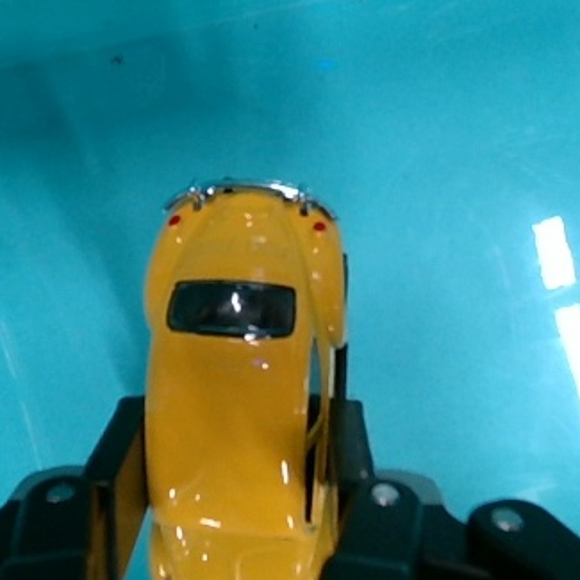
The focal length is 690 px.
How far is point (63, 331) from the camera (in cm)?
21.4
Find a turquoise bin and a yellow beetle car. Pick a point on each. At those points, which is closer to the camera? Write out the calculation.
Turquoise bin: at (545, 41), depth ~ 18.7 cm
Yellow beetle car: at (243, 297), depth ~ 13.8 cm
Depths: 13.8 < 18.7
Answer: yellow beetle car
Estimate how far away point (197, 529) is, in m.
0.136
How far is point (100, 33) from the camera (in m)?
0.190
